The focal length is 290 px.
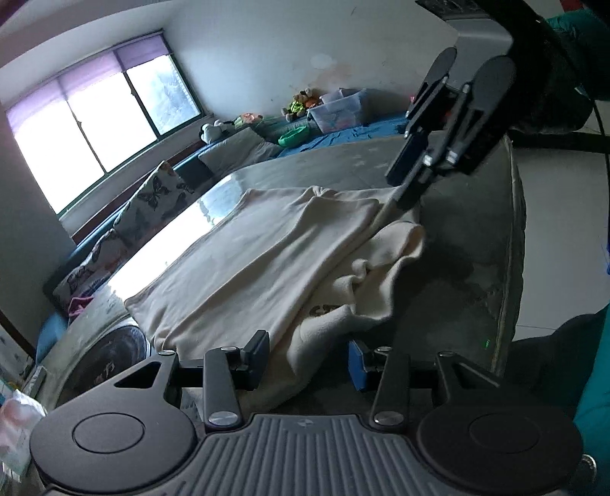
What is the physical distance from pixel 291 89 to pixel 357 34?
33.55 inches

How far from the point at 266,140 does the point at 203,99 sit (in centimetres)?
126.3

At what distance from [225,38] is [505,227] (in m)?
3.097

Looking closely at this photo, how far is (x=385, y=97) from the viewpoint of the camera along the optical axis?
1880 mm

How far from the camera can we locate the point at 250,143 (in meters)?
2.290

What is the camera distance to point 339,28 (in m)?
1.597

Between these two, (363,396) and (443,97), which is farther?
(443,97)

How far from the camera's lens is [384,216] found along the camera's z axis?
0.240 m

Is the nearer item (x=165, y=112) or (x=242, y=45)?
(x=242, y=45)

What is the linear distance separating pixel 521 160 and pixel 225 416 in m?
2.316

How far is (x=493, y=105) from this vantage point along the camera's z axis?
0.119 metres

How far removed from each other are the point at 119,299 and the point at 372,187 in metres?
0.460

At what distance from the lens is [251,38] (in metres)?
1.966

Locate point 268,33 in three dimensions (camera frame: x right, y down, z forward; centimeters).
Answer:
(-35.1, -208.9, 186.4)

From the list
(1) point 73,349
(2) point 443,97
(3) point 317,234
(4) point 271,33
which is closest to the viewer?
(2) point 443,97

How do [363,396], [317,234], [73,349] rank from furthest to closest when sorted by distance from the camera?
[73,349]
[317,234]
[363,396]

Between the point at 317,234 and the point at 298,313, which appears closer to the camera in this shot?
the point at 298,313

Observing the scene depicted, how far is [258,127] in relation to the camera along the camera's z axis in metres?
2.471

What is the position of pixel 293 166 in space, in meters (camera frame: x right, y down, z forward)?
(-0.031, -0.209, 0.560)

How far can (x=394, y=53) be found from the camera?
1573 mm

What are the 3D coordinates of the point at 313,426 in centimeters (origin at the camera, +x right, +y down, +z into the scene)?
(0.1, 3.7, 5.8)

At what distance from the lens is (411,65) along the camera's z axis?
61.93 inches

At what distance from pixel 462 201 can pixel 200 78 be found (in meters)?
3.476
